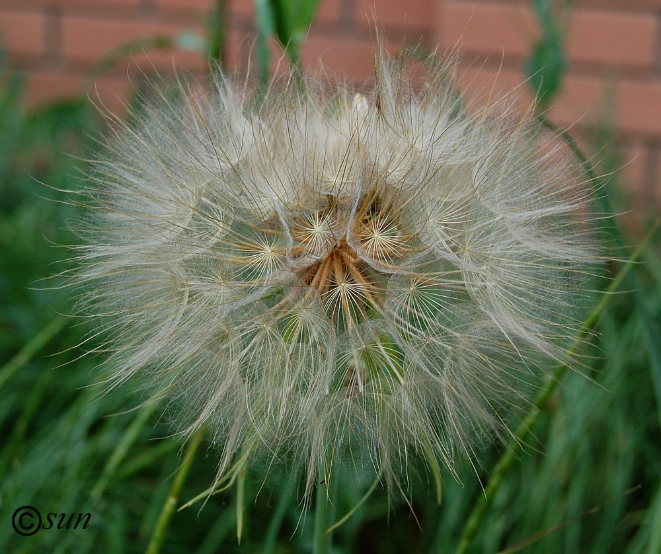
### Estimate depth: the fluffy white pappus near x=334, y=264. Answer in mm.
195

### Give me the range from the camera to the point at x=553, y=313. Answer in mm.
196

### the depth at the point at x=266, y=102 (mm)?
199

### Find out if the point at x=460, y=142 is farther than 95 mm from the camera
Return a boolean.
True

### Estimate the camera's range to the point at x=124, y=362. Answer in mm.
195

